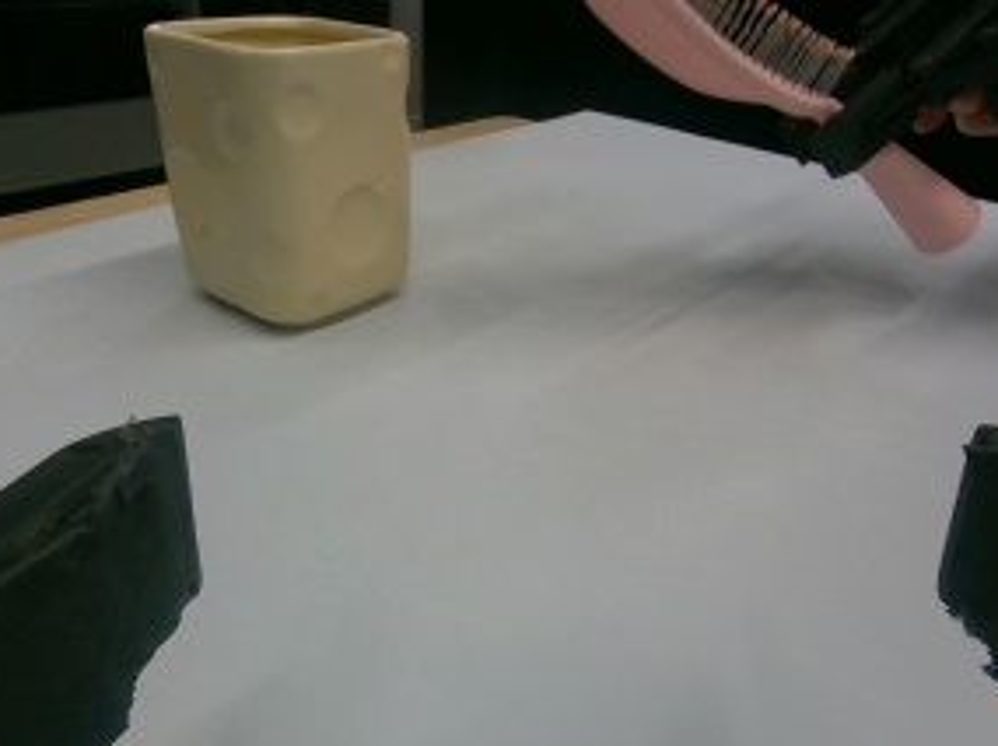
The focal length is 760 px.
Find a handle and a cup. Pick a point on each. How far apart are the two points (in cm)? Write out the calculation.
Handle: pixel (936, 215), depth ≈ 33.9 cm
Cup: pixel (278, 89), depth ≈ 26.4 cm
Offset in the image plane ≈ 27.5 cm
Depth offset = 33.9 − 26.4 = 7.5 cm
Distance = √(offset in the image plane² + depth offset²) = √(27.5² + 7.5²) = 28.5 cm
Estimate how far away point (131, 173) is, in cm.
170.6
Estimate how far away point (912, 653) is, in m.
0.20
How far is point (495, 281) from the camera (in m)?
0.38
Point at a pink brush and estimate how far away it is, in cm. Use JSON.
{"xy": [730, 43], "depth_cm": 28.4}
